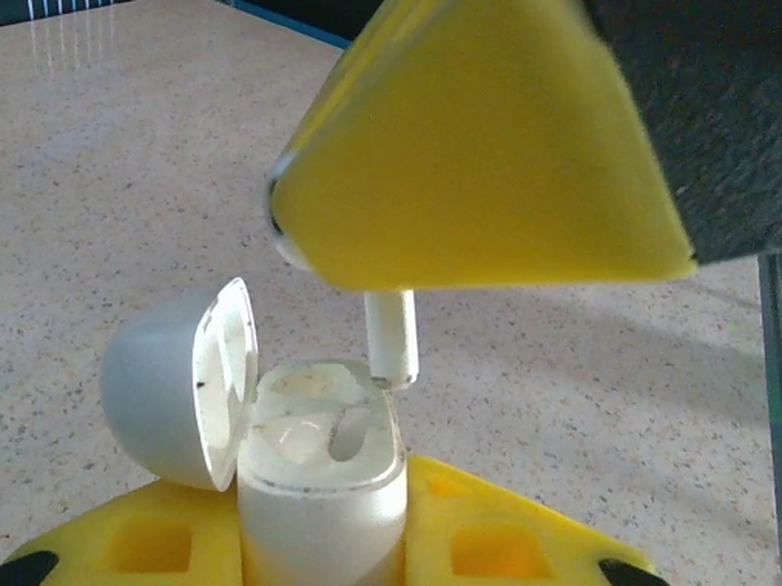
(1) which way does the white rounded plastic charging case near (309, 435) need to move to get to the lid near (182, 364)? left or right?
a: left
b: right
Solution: a: left
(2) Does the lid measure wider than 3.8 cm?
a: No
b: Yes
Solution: a: No
